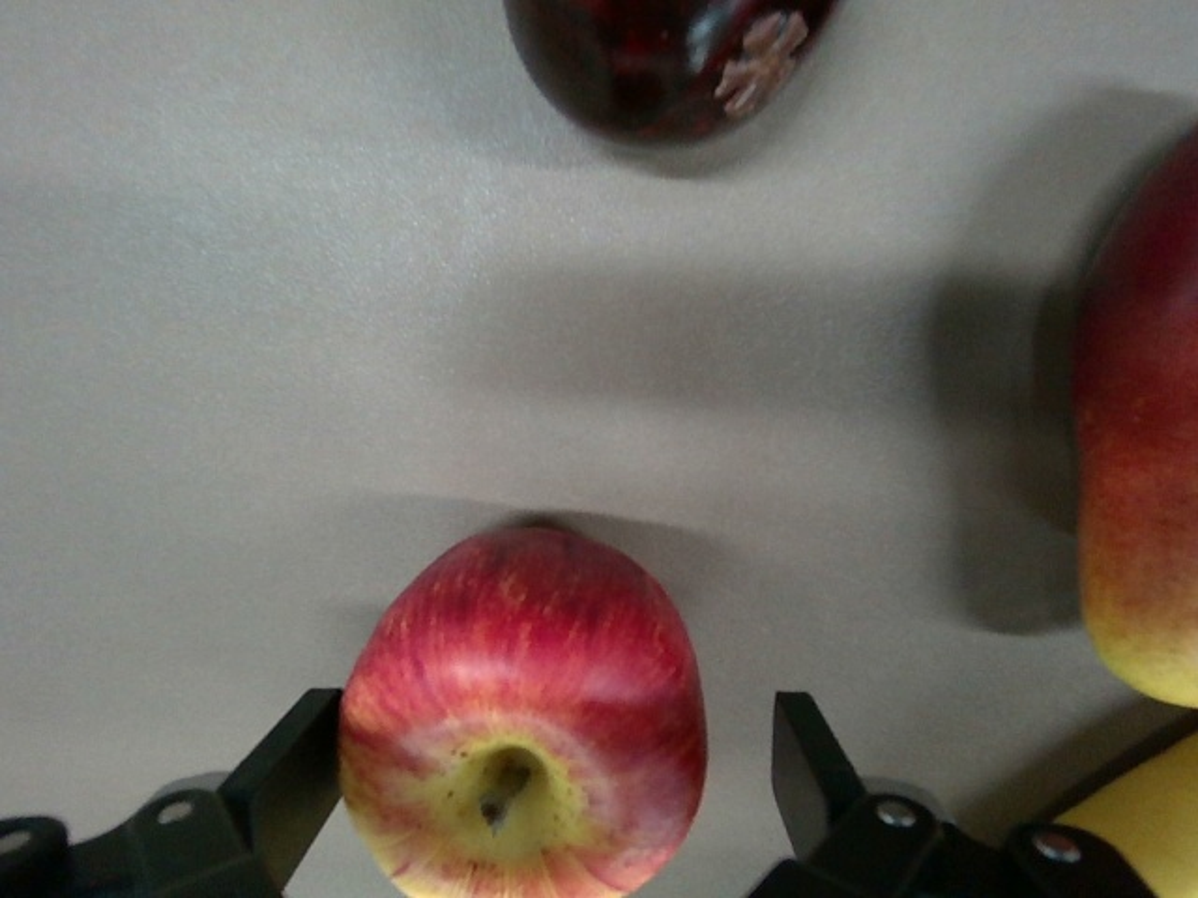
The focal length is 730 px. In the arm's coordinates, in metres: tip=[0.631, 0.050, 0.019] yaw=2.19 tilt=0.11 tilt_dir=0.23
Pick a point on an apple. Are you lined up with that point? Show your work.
Apple: pixel (521, 738)
Where the gripper would land: (559, 731)
Error right in the image ≈ -0.002 m
Error up in the image ≈ 0.023 m
Image right, in the arm's axes = (cos(yaw), sin(yaw)) = (cos(2.19), sin(2.19)) = (-0.580, 0.814)
Image up, in the arm's axes = (-sin(yaw), cos(yaw)) = (-0.814, -0.580)
Move = error right × image right + error up × image up = -0.002 × (-0.580, 0.814) + 0.023 × (-0.814, -0.580) = (-0.018, -0.015) m
Target = tip + move = (0.631, 0.050) + (-0.018, -0.015) = (0.613, 0.035) m
Length of the move = √((-0.018)² + (-0.015)²) = 0.023 m
Lined up (within 0.02 m)? 0.023 ≥ 0.02, so no
